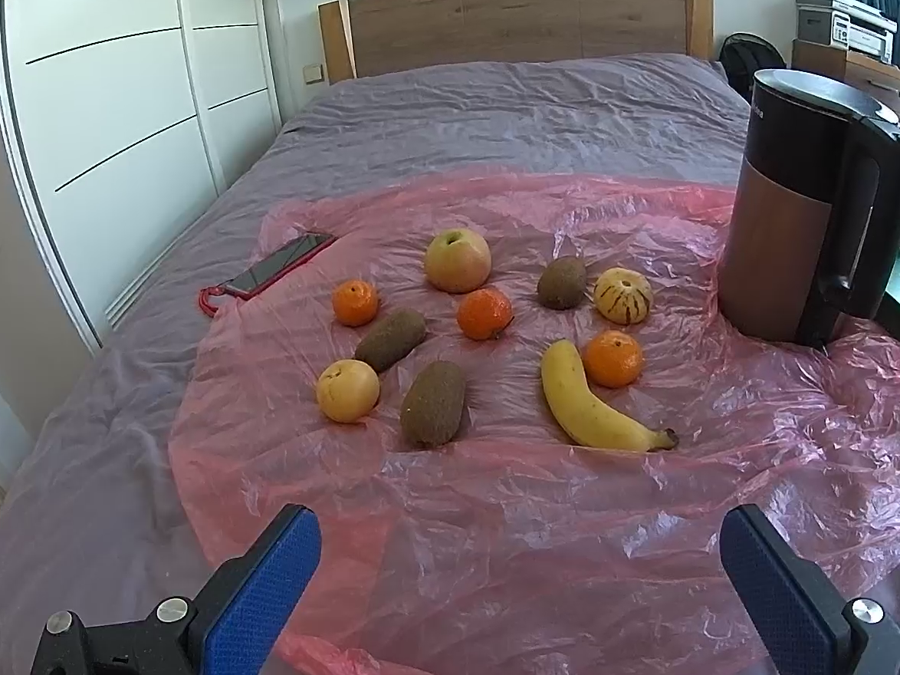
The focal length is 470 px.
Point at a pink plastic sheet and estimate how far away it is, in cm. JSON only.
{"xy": [512, 579], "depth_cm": 22.8}
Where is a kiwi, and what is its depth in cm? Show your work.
Pixel: (431, 413)
Endpoints: (404, 398), (462, 408)
Size in pixels = √((462 − 404)² + (408 − 398)²) = 59 px
Actual size ≈ 4.2 cm
Distance from the camera = focal length × actual size / size in pixels = 470 × 4.2 / 59 = 33.5 cm
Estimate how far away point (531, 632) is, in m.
0.21
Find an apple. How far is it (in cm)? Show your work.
Pixel: (457, 257)
Endpoints: (425, 260), (491, 260)
Size in pixels = 491 − 425 = 66 px
Actual size ≈ 6.6 cm
Distance from the camera = focal length × actual size / size in pixels = 470 × 6.6 / 66 = 47.0 cm
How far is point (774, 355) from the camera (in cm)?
34.9
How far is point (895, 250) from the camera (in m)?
0.24
